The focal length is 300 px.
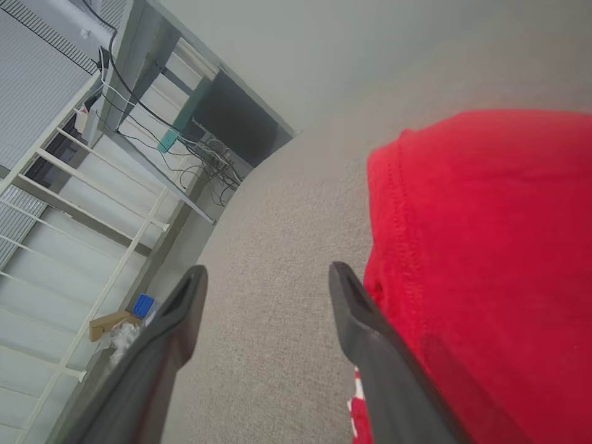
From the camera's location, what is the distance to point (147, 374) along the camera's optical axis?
0.205 feet

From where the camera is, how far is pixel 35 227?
1677mm

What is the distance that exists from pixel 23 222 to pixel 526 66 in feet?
7.440

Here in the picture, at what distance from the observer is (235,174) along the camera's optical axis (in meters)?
1.486

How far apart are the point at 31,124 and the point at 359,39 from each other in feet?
6.570

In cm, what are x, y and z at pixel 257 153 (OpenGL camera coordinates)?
(-19.8, 34.5, -155.5)

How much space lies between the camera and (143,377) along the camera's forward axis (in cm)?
6.1

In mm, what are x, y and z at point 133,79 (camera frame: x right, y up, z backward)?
(-544, 479, -1003)

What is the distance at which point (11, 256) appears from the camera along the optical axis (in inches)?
62.83

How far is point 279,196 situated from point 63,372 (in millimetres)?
2095

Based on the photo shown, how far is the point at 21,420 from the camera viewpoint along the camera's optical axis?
1451 millimetres

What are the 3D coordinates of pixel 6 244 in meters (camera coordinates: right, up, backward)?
(-1.684, -0.123, -1.578)

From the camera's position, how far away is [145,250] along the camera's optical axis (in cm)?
204.4

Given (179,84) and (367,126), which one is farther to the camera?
(179,84)

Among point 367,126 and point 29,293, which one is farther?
point 29,293

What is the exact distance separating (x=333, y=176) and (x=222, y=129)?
1189mm

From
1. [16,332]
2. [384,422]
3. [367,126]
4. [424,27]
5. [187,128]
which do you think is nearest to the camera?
[384,422]

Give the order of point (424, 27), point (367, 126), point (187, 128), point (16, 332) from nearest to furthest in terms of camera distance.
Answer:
point (367, 126), point (424, 27), point (187, 128), point (16, 332)

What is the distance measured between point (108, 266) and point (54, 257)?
314 mm

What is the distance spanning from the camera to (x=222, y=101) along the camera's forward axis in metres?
1.440

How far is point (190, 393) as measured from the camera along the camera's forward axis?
347mm

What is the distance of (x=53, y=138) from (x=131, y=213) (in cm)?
63.1

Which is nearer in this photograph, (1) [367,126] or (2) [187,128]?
(1) [367,126]
